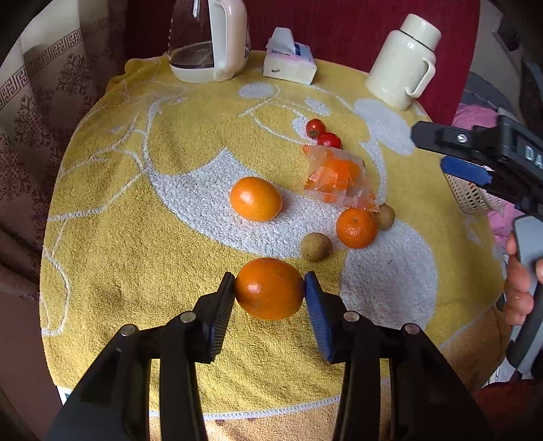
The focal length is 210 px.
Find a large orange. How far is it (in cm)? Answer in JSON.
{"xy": [268, 285], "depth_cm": 10.4}
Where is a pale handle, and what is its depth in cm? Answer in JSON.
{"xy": [413, 95], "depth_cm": 29.6}
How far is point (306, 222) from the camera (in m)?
0.199
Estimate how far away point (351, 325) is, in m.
0.069
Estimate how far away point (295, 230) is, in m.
0.193
